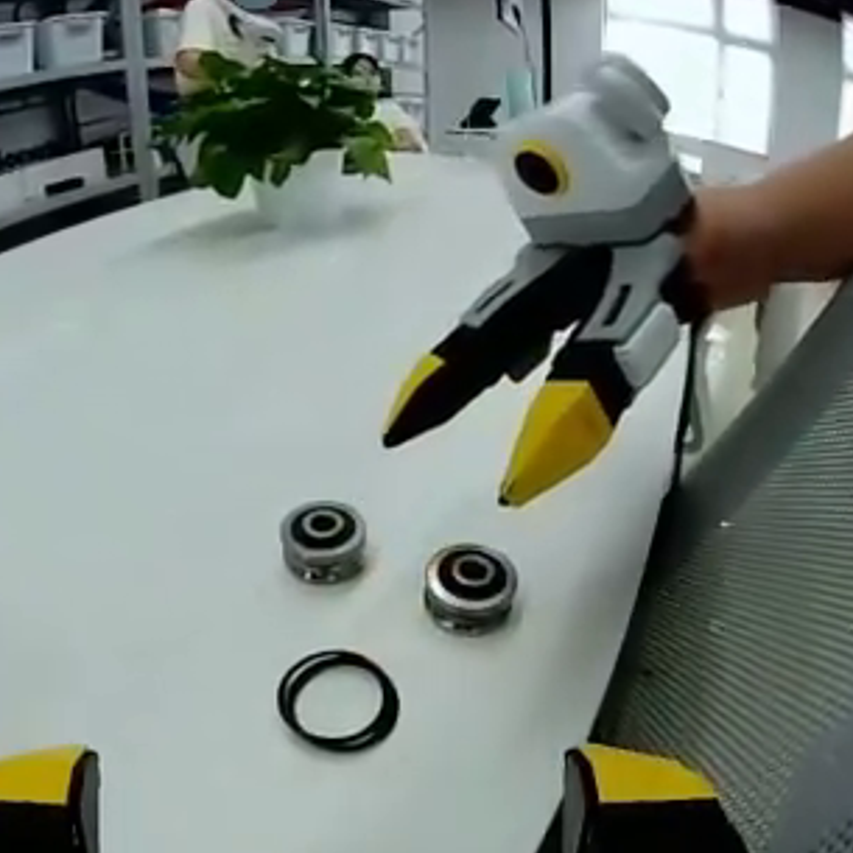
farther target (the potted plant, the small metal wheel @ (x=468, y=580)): the potted plant
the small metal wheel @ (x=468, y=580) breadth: 3.9 cm
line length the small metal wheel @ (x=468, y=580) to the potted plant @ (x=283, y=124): 76.0 cm
